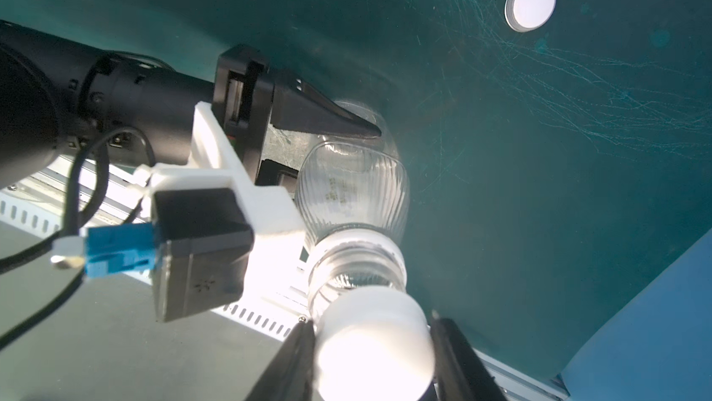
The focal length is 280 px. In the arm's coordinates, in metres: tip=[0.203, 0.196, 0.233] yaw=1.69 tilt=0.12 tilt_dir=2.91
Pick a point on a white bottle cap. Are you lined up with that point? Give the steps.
White bottle cap: pixel (374, 361)
Spot straight below the gripper: (363, 149)
Offset right in the image ≈ -0.003 m
Offset up in the image ≈ 0.002 m
Image right, in the arm's axes = (cos(yaw), sin(yaw)) = (cos(1.69), sin(1.69)) = (-0.119, 0.993)
Image up, in the arm's axes = (-sin(yaw), cos(yaw)) = (-0.993, -0.119)
Move = offset right × image right + offset up × image up = -0.003 × (-0.119, 0.993) + 0.002 × (-0.993, -0.119) = (-0.002, -0.003) m
Target = tip + move = (0.203, 0.196) + (-0.002, -0.003) = (0.201, 0.193) m
Length of the move = √((-0.002)² + (-0.003)²) = 0.004 m
Lined up (within 0.02 m)? 0.004 < 0.02, so yes
